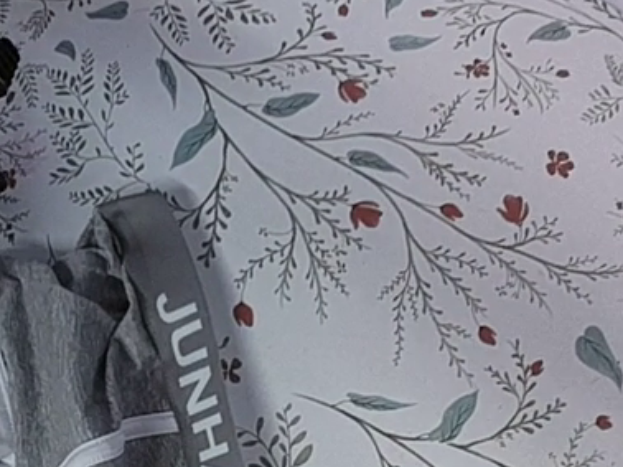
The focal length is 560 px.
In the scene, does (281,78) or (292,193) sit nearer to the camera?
(292,193)

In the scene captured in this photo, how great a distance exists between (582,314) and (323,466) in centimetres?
13.8

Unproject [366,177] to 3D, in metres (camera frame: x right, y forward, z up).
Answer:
(0.027, 0.276, 0.028)

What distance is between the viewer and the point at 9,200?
0.927 feet

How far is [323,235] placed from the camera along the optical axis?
0.265 metres

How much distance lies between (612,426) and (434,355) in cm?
9.2

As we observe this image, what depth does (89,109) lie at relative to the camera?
0.998ft

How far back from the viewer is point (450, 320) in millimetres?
245

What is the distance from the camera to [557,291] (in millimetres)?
248

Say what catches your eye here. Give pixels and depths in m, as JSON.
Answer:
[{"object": "waistband", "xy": [206, 443], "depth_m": 0.224}]

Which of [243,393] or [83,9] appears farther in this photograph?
[83,9]

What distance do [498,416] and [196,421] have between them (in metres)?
0.131

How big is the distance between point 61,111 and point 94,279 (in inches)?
4.62

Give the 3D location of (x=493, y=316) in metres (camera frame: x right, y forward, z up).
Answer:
(0.083, 0.245, -0.036)

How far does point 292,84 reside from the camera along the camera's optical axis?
0.989 feet

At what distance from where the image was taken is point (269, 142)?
287 millimetres

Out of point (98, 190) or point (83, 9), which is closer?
point (98, 190)

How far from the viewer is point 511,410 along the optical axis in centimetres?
22.8
